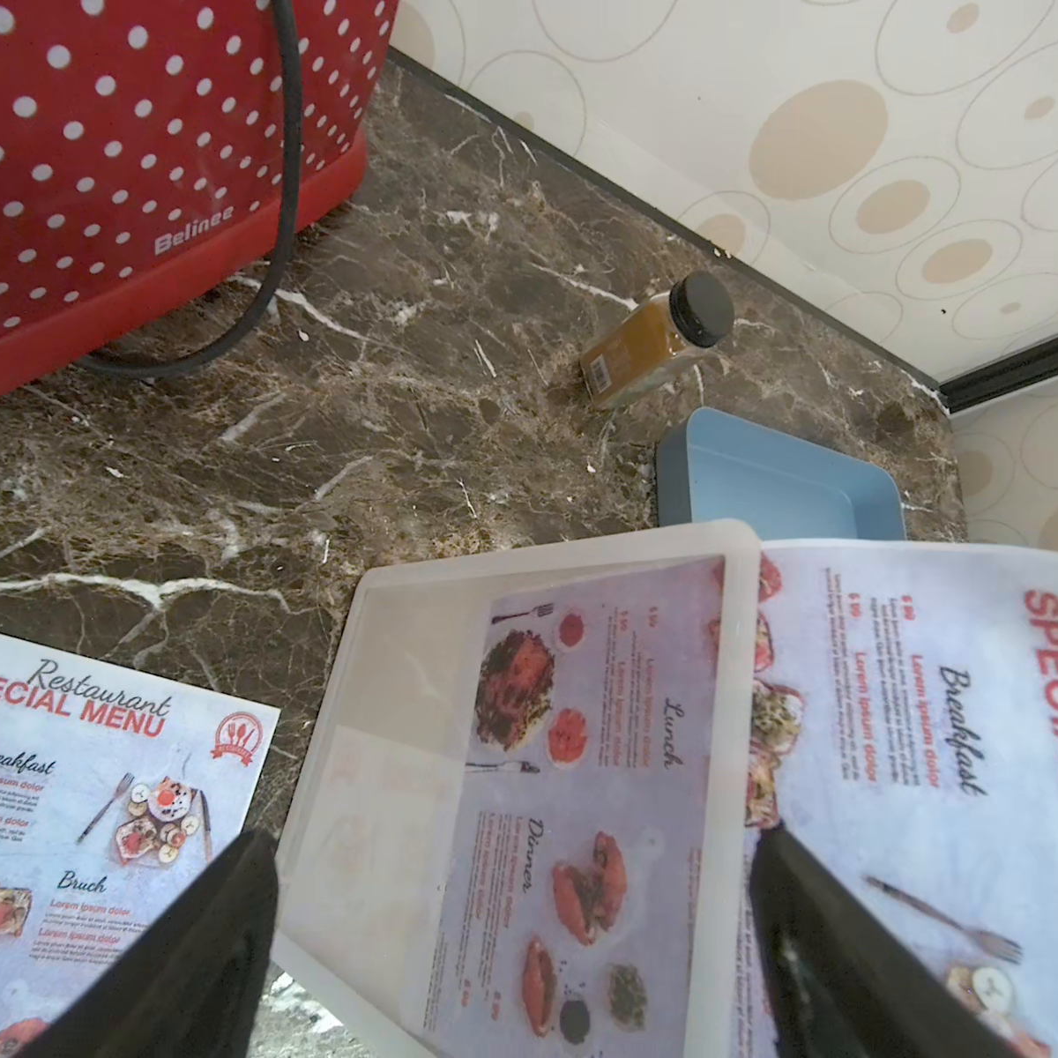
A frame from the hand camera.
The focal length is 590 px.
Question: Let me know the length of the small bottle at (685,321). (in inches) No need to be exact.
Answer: 4 in

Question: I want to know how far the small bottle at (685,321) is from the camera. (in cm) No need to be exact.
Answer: 36 cm

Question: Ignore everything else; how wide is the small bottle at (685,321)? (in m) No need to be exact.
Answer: 0.05 m

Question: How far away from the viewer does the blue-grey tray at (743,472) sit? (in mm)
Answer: 503 mm

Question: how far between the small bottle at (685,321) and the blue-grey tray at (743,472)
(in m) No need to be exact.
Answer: 0.18 m

